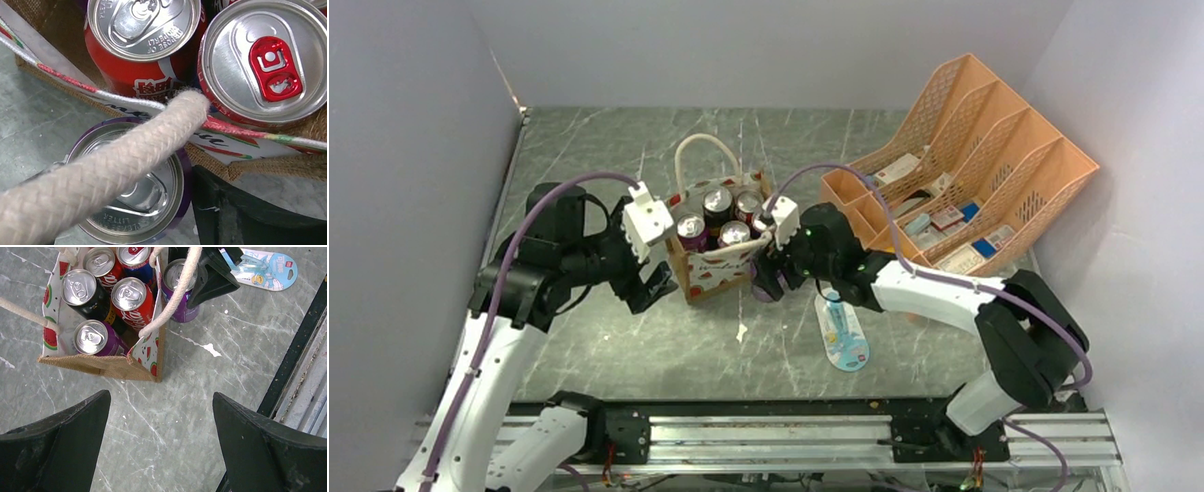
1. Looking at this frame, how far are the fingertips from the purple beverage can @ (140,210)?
1.5 in.
